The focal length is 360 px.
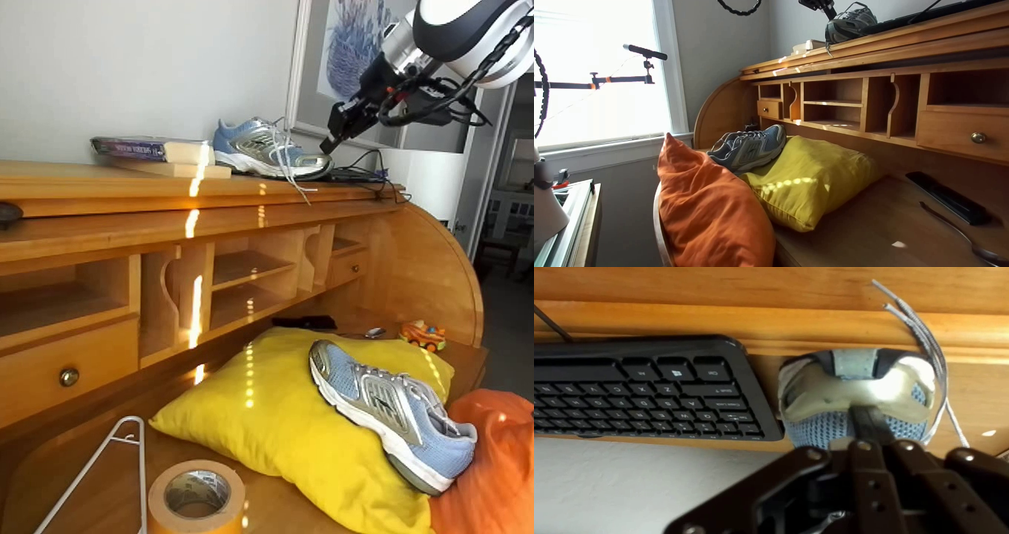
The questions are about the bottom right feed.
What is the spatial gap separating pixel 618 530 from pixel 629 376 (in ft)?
0.91

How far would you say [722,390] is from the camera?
24.2cm

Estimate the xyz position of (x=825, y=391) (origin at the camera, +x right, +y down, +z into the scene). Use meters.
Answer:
(0.027, -0.005, 0.176)

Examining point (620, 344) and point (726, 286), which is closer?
point (620, 344)

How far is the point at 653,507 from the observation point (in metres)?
0.45

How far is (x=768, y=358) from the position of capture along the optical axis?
9.36 inches

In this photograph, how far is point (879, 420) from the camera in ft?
0.49

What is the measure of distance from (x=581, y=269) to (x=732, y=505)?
23.2 centimetres

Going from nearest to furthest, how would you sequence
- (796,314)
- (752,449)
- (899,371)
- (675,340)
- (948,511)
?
(948,511), (899,371), (675,340), (796,314), (752,449)

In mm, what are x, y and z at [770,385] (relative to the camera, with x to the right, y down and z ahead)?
(-1, -11, 258)

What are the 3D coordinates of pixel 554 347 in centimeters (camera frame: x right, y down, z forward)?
(-13.4, -3.3, 23.2)

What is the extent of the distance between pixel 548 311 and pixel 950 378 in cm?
28.0

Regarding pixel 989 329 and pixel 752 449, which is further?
pixel 752 449

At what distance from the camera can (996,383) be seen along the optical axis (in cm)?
23.9

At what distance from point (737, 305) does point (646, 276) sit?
64mm

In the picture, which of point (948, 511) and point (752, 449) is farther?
point (752, 449)

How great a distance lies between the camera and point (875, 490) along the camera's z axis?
0.307ft

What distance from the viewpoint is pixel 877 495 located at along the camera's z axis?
0.301 feet

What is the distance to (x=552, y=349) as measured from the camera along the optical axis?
0.23 meters

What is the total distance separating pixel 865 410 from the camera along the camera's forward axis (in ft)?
0.52

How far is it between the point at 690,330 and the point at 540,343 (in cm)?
9.2

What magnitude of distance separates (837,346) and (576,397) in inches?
7.75

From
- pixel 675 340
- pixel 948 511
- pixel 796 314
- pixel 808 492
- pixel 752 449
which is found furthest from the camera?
pixel 752 449
